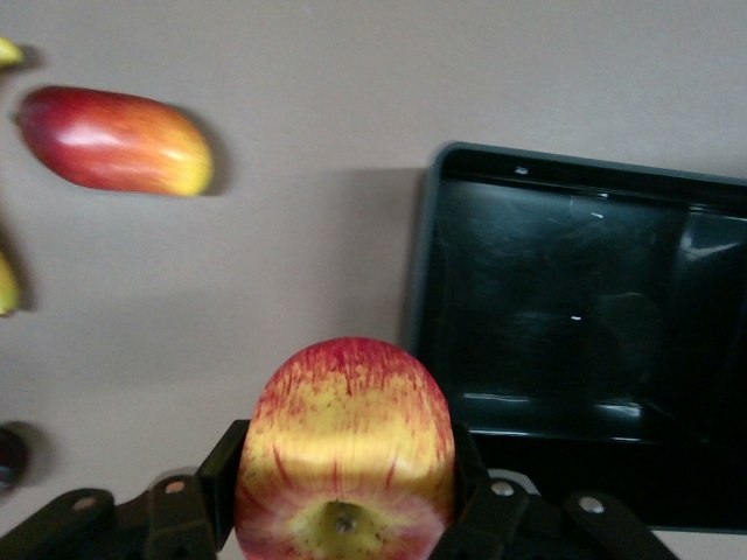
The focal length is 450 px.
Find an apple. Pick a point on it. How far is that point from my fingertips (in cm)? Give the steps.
Where the fingertips would meet: pixel (348, 455), depth ≈ 16.4 cm
Apple: pixel (346, 477), depth ≈ 11.3 cm
Forward = object depth − fingertip depth = 11.3 − 16.4 = -5.1 cm
Right of the fingertips ≈ 0.3 cm
Down from the fingertips ≈ -1.4 cm
Straight-line distance = √(forward² + right² + down²) = √((-5.1)² + 0.3² + (-1.4)²) = 5.3 cm
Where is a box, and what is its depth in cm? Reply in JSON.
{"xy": [577, 308], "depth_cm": 38.0}
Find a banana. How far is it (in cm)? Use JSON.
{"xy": [8, 286], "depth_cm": 33.2}
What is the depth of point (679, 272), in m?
0.38
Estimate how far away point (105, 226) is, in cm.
34.2
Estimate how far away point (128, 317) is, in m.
0.36
